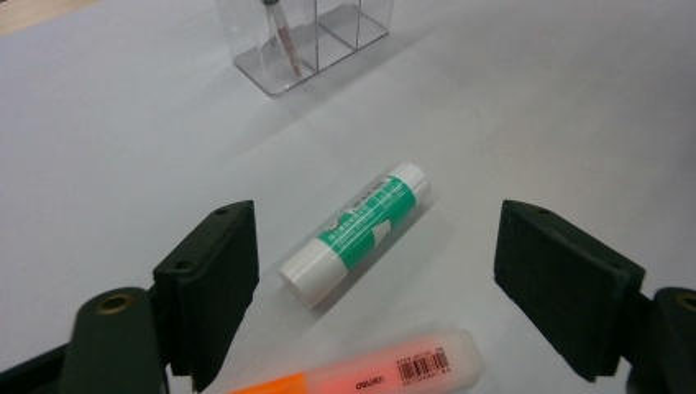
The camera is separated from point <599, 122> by two hundred sixty-two millimetres.
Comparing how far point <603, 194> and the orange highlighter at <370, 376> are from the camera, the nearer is the orange highlighter at <370, 376>.
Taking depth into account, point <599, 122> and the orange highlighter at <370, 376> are two hundred forty-seven millimetres apart.
